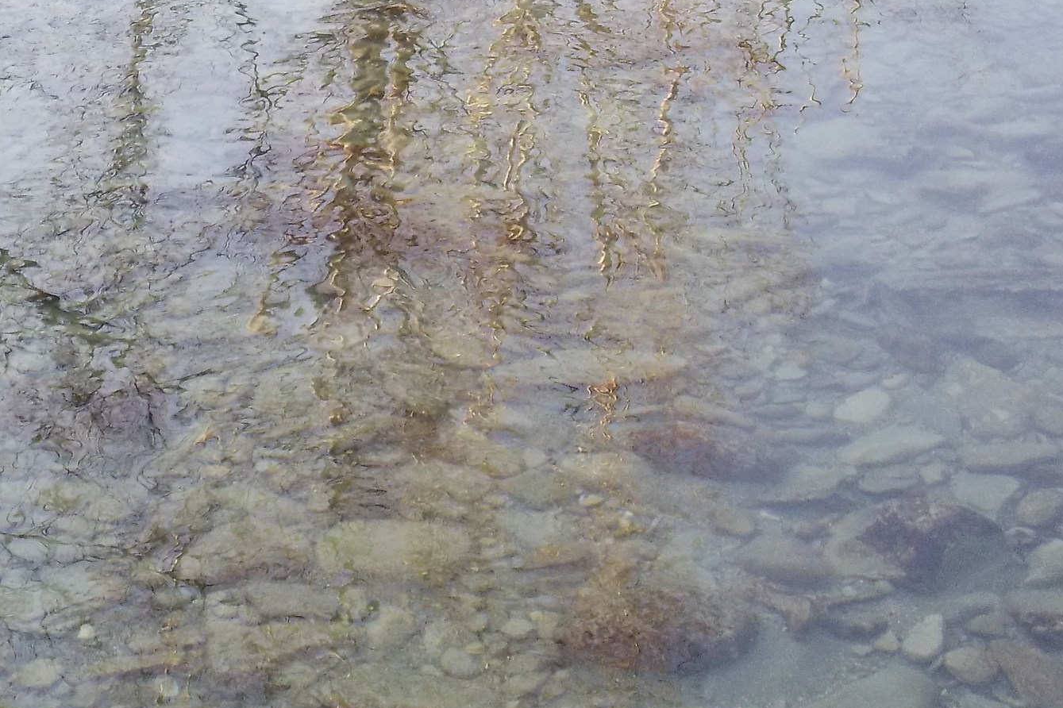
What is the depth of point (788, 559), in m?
4.46
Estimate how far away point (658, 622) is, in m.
4.26
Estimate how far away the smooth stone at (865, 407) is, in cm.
491.6
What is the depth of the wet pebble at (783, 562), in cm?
448.4
